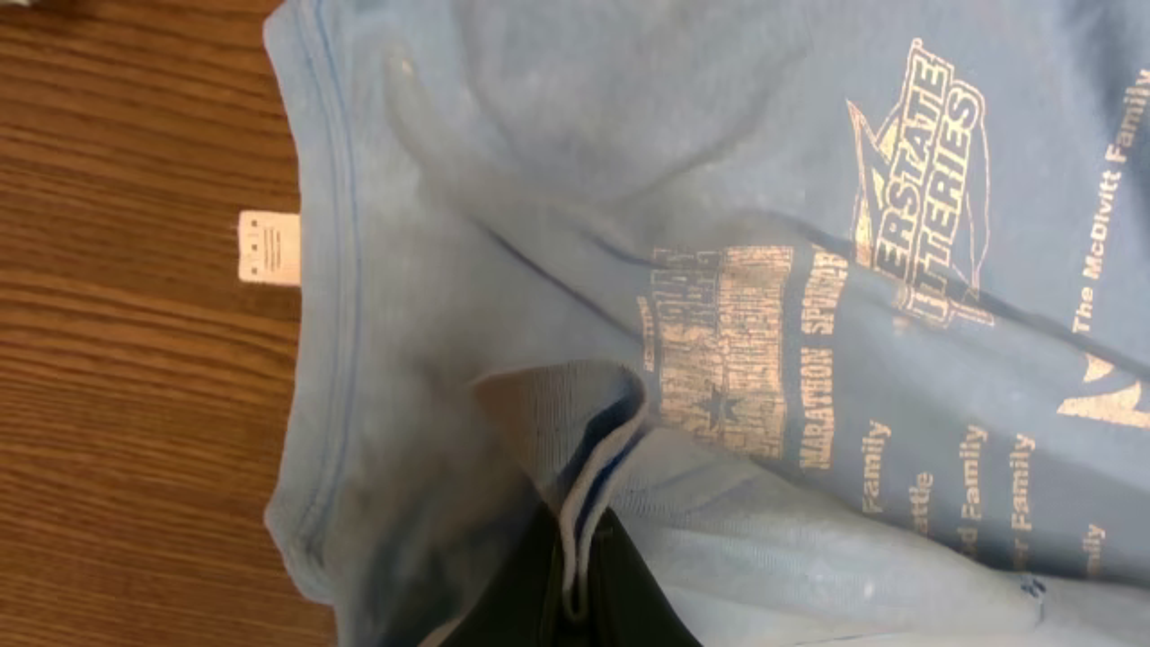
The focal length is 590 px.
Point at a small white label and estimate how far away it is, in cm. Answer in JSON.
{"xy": [266, 247], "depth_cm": 21.6}
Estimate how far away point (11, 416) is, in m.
0.217
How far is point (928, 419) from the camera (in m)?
0.223
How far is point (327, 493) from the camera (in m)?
0.218
